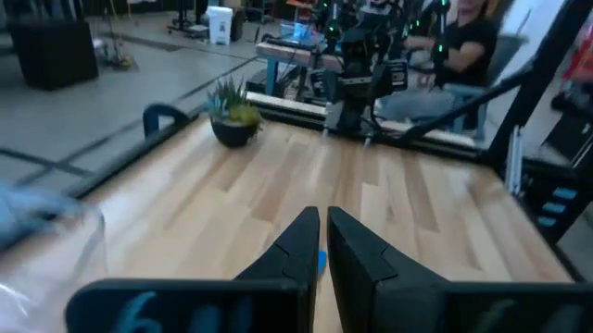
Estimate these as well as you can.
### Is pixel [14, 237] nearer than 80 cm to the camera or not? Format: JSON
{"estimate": true}

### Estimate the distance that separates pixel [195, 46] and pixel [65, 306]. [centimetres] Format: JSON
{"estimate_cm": 547.3}

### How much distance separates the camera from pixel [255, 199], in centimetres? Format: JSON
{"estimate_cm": 50.3}

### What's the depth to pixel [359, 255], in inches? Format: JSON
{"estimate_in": 2.7}

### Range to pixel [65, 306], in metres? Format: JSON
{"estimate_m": 0.316}

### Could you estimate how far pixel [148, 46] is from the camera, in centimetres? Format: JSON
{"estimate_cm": 466.7}

